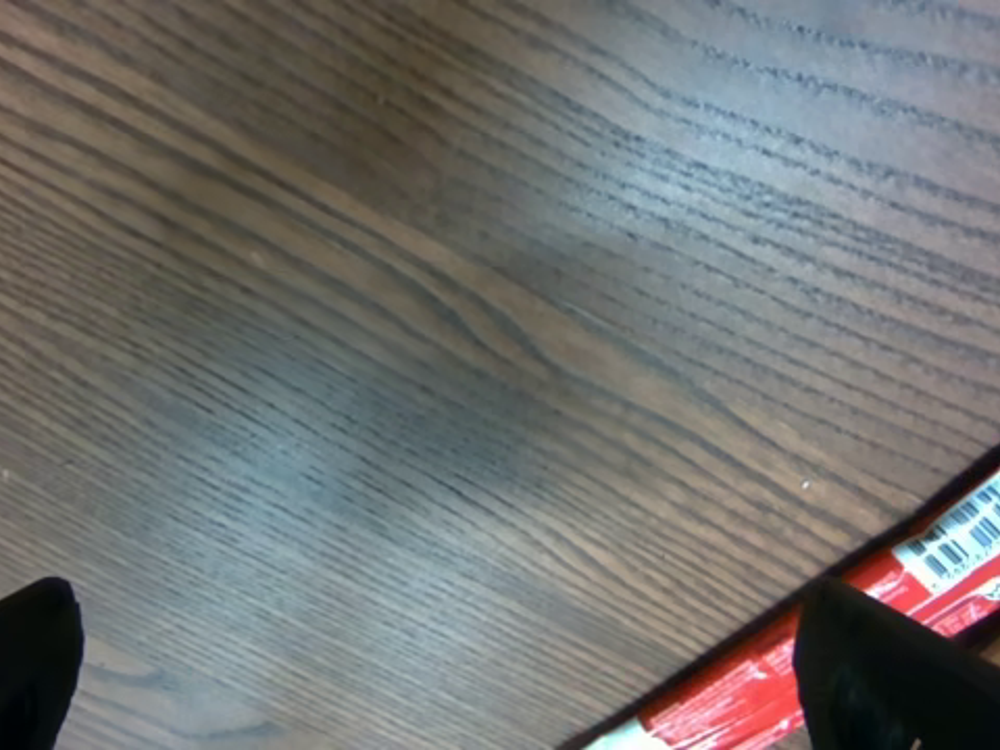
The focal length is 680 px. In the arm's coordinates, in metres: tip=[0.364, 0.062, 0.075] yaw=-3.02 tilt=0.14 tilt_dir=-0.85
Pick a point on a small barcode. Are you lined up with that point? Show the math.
Small barcode: at (996, 513)
Where the gripper would land: (450, 402)
Gap right in the image ≈ 0.133 m
Gap up in the image ≈ -0.021 m
Image right, in the arm's axes = (cos(yaw), sin(yaw)) = (cos(-3.02), sin(-3.02)) = (-0.993, -0.121)
Image up, in the arm's axes = (-sin(yaw), cos(yaw)) = (0.121, -0.993)
Move = gap right * image right + gap up * image up = 0.133 * (-0.993, -0.121) + (-0.021) * (0.121, -0.993) = (-0.135, 0.005) m
Target = tip + move = (0.364, 0.062) + (-0.135, 0.005) = (0.229, 0.067) m
Distance to move = sqrt((-0.135)^2 + 0.005^2) = 0.135 m
Lined up (within 0.02 m)? 0.135 >= 0.02, so no
